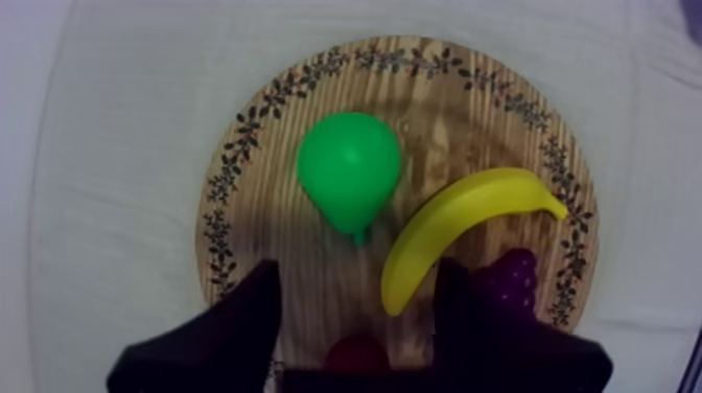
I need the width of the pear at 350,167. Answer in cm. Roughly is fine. 7
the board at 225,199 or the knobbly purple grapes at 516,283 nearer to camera knobbly purple grapes
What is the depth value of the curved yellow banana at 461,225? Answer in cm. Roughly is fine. 27
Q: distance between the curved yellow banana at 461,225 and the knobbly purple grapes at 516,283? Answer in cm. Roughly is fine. 6
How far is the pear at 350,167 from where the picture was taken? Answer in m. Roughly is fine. 0.25
